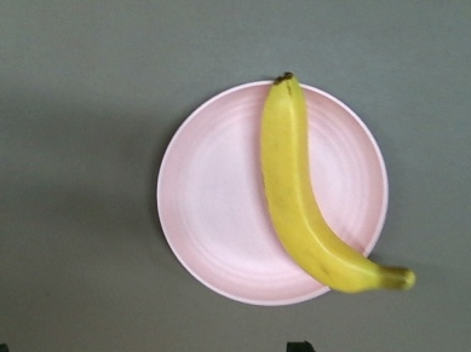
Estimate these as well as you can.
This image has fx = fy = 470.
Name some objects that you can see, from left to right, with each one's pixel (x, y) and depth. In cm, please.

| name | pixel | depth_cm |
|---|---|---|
| pink plate | [212, 209] | 42.2 |
| yellow banana | [298, 221] | 38.4 |

